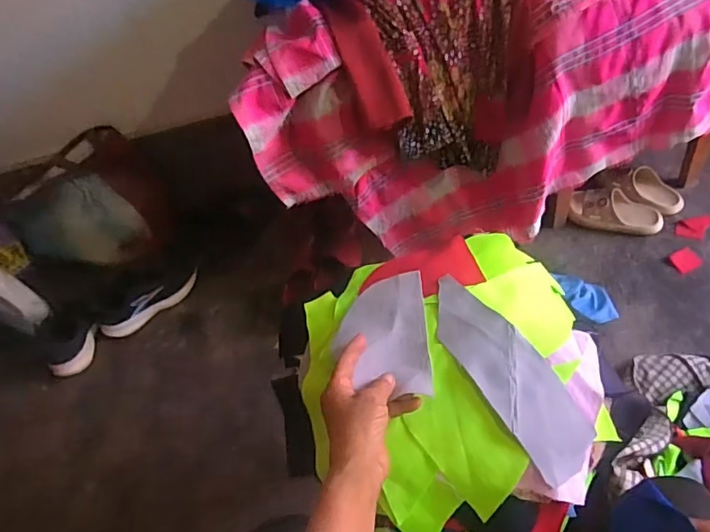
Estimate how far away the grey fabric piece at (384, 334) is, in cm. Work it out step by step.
Edge pixels: (396, 275), (395, 397)
Actual size ≈ 13.0 cm
Size in pixels = √((396 − 395)² + (397 − 275)²) = 122 px
Focal length ≈ 510 px
Distance = focal length × actual size / size in pixels = 510 × 13.0 / 122 = 54.3 cm
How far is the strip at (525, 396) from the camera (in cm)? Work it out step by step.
Edge pixels: (440, 282), (583, 474)
Actual size ≈ 24.4 cm
Size in pixels = √((583 − 440)² + (474 − 282)²) = 239 px
Distance = focal length × actual size / size in pixels = 510 × 24.4 / 239 = 52.1 cm
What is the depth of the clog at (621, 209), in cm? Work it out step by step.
Edge pixels: (568, 204), (663, 217)
Actual size ≈ 22.4 cm
Size in pixels = √((663 − 568)² + (217 − 204)²) = 96 px
Distance = focal length × actual size / size in pixels = 510 × 22.4 / 96 = 119.0 cm
